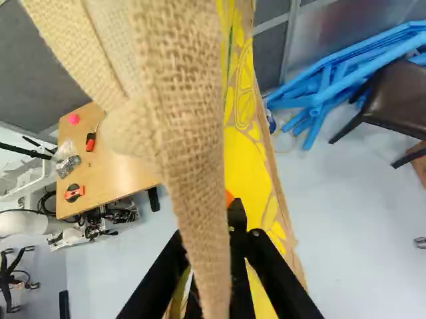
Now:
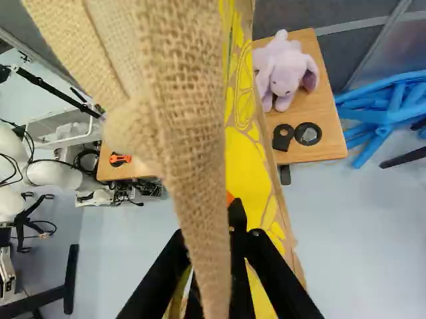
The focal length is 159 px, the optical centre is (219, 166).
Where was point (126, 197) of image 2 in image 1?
[97, 230]
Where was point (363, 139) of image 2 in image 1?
[309, 122]
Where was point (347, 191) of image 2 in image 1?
[307, 171]
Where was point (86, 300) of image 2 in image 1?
out of view
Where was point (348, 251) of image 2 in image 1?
[320, 226]
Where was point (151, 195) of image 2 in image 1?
[127, 221]
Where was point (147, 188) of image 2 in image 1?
[121, 216]
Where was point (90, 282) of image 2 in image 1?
out of view
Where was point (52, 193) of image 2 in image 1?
[32, 244]
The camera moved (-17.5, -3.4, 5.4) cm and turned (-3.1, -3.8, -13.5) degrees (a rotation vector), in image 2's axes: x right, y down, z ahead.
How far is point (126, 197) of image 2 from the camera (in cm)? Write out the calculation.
Same point in image 1: (97, 230)
Lens distortion: small
Corrected for the turn = (97, 230) rotated by (3.1, 3.8, 13.5) degrees = (105, 191)
Shift in x = 105 - 126 = -21 px
Pixels from centre = 105 - 219 = -114 px
Depth = (focal length * move right - pixels from centre * move ahead) / shift = (159 * (-17.5) - (-114) * 5.4) / (-21) = (-2782.5 - (-615.6)) / (-21) = -2166.9 / (-21) = 103.2 cm
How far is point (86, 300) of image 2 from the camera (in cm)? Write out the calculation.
Same point in image 1: out of view, so can't triangulate
Estimated depth ≈ 136.7 cm
